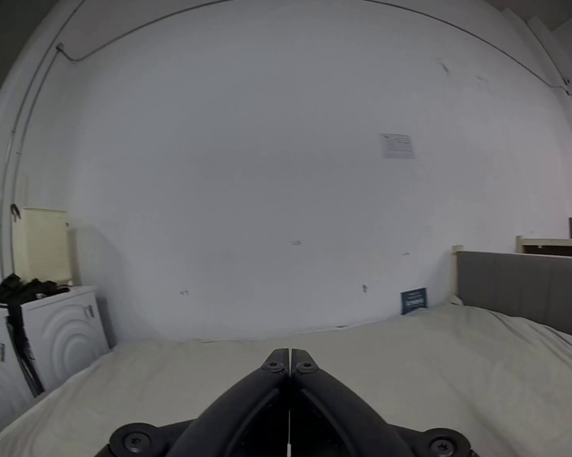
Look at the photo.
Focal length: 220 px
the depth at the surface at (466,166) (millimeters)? 1184 millimeters
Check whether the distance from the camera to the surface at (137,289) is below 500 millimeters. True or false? False
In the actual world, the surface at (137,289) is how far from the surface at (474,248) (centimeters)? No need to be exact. 216 centimeters
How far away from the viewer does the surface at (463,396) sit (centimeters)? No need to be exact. 34 centimeters
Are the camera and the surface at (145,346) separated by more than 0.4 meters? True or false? True
